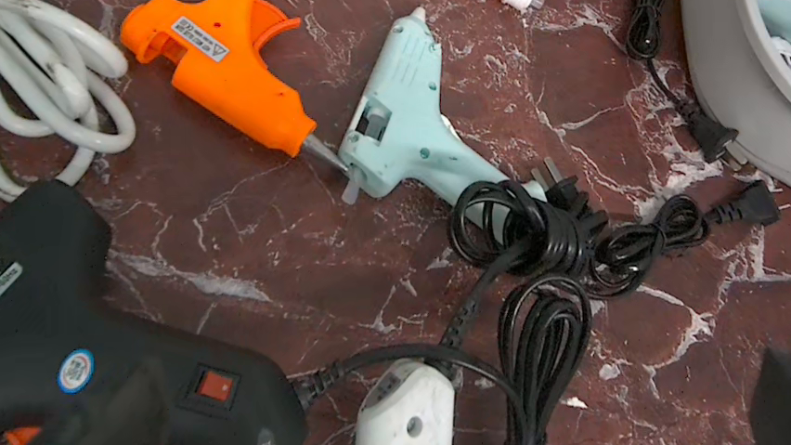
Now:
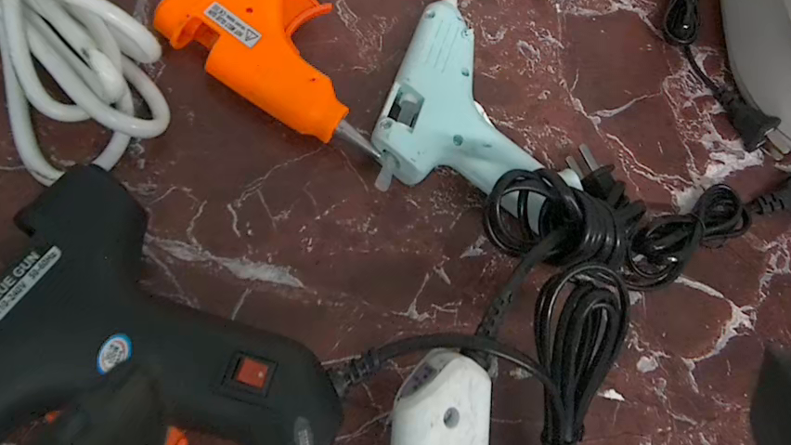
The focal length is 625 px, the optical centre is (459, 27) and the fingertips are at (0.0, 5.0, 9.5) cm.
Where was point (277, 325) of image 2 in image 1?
[242, 339]
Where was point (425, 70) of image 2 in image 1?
[393, 84]
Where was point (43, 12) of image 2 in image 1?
[7, 27]
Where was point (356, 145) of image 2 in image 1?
[324, 159]
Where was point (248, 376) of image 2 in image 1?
[212, 389]
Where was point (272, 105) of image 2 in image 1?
[239, 119]
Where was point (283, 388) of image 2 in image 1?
[247, 401]
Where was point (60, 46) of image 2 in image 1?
[24, 61]
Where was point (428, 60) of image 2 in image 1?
[396, 74]
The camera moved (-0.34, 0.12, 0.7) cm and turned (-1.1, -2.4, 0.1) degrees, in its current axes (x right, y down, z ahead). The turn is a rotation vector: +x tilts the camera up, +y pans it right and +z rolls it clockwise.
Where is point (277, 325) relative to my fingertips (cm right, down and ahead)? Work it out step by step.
Match in image 1: (242, 339)
Lens distortion: small
Without the rotation = (242, 339) rotated by (1.1, 2.4, -0.1) degrees = (273, 320)
Shift in y = 320 - 325 = -5 px, too small to triangulate
Estimated depth ≈ 27.0 cm
Right of the camera ≈ -7.9 cm
Down from the camera ≈ 12.1 cm
From the fingertips = (right, down, depth) - fingertips = (-7.9, 12.1, 27.0) - (0.0, 5.0, 9.5) = (-7.9, 7.1, 17.5) cm
If I closed now, would that point be between the fingertips? no
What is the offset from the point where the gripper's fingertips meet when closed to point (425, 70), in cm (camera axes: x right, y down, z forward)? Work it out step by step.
Match in image 1: (393, 84)
Lens distortion: small
Without the rotation = (393, 84) rotated by (1.1, 2.4, -0.1) degrees = (420, 72)
Shift in x = 420 - 425 = -5 px, too small to triangulate
Estimated depth ≈ 33.4 cm
Right of the camera ≈ -1.8 cm
Down from the camera ≈ 2.1 cm
From the fingertips = (right, down, depth) - fingertips = (-1.8, 2.1, 33.4) - (0.0, 5.0, 9.5) = (-1.8, -2.9, 23.9) cm
If I closed now, would that point be between the fingertips? no
